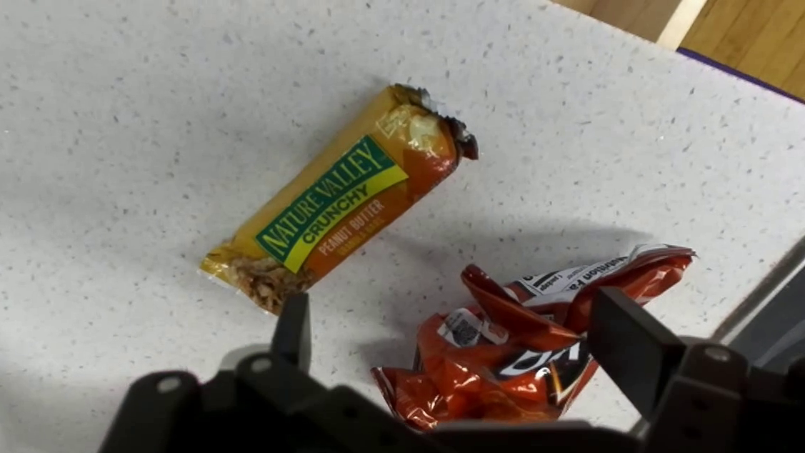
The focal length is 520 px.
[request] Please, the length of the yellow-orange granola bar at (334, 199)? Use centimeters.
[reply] It's about 11.7 cm long.
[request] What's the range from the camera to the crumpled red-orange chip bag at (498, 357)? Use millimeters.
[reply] Somewhere near 218 mm.
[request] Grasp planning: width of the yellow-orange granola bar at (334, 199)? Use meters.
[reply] That'd be about 0.042 m.
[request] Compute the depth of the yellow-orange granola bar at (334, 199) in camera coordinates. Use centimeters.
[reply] Depth: 22.0 cm.
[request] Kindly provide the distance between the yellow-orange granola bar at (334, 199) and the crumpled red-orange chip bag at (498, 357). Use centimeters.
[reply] 9.5 cm
